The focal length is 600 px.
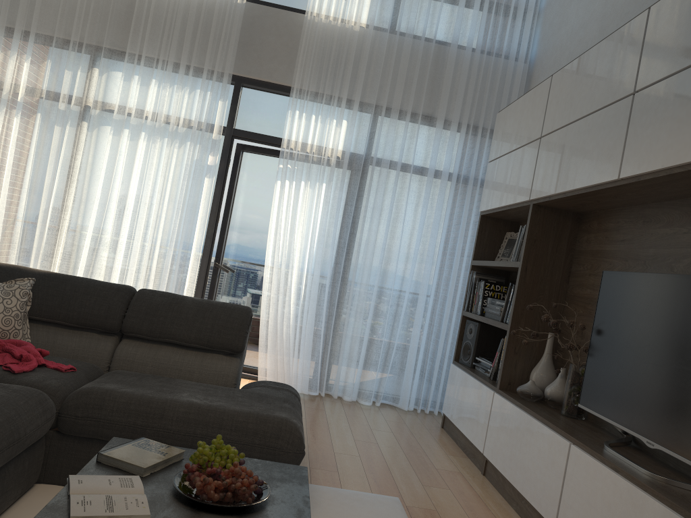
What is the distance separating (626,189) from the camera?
273 cm

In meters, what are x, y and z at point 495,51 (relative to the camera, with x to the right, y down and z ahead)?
(1.28, -1.77, 5.10)

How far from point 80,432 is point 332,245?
2.74 m

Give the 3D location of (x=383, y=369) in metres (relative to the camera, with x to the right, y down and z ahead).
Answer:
(0.31, 0.91, 4.92)

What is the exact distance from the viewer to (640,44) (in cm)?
268

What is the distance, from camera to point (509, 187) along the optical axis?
13.2 ft

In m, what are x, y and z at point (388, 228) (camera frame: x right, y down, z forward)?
(0.35, -0.25, 4.93)

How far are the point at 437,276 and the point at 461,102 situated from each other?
4.77 ft

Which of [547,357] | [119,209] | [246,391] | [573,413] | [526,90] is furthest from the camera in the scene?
[526,90]

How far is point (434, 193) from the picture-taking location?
196 inches

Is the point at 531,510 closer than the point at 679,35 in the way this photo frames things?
No

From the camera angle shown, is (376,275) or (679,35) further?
(376,275)

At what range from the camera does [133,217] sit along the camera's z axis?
15.6 ft

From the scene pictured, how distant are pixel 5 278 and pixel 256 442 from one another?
5.61 feet

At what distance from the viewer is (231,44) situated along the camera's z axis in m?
4.79

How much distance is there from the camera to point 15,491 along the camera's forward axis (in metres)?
2.15

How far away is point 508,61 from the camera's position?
16.6 feet

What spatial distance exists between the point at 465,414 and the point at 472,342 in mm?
570

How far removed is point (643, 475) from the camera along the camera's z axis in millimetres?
2223

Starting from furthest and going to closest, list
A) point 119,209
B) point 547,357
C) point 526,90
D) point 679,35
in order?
point 526,90 > point 119,209 > point 547,357 > point 679,35

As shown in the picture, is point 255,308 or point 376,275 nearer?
point 376,275

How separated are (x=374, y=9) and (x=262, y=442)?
3718 millimetres

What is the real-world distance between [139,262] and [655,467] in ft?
12.7
